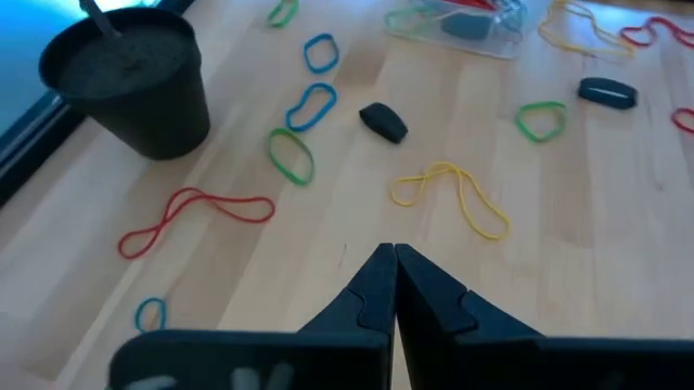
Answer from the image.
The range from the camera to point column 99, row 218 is 31 cm.
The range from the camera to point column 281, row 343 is 3 cm.
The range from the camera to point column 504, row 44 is 44 cm.
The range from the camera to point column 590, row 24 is 47 cm.
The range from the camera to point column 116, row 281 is 29 cm.
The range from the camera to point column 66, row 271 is 29 cm.
